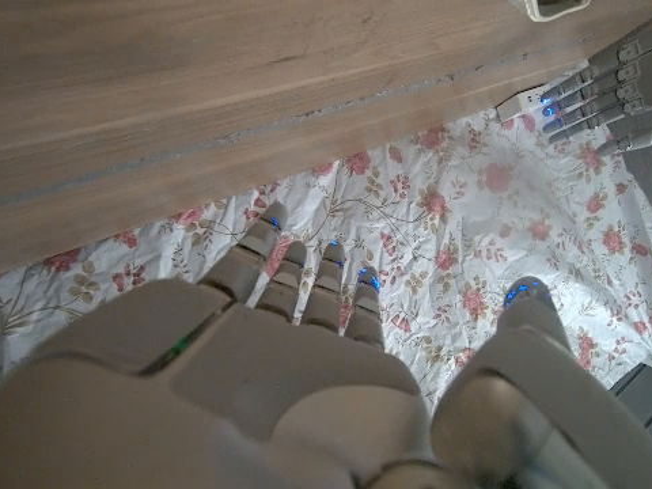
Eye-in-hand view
<question>Could you check if the spot at pixel 495,298 is closer to the camera than 20 inches? Return a boolean.</question>
<answer>False</answer>
<question>Could you check if the spot at pixel 495,52 is closer to the camera than 30 inches? Return a boolean.</question>
<answer>True</answer>
<question>Could you check if the spot at pixel 220,106 is closer to the camera than 5.6 inches? Return a boolean.</question>
<answer>False</answer>
<question>Could you check if the spot at pixel 299,41 is closer to the camera than 6.8 inches? Return a boolean.</question>
<answer>False</answer>
<question>Could you check if the spot at pixel 269,179 is closer to the camera than 10 inches? Return a boolean.</question>
<answer>False</answer>
<question>Could you check if the spot at pixel 3,52 is closer to the camera than 20 inches? Return a boolean.</question>
<answer>True</answer>
<question>Distance of the spot at pixel 260,185 from the lens in inches?</question>
<answer>24.6</answer>
<question>distance the spot at pixel 260,185 and the spot at pixel 3,52
Measure in inches.</question>
<answer>17.8</answer>
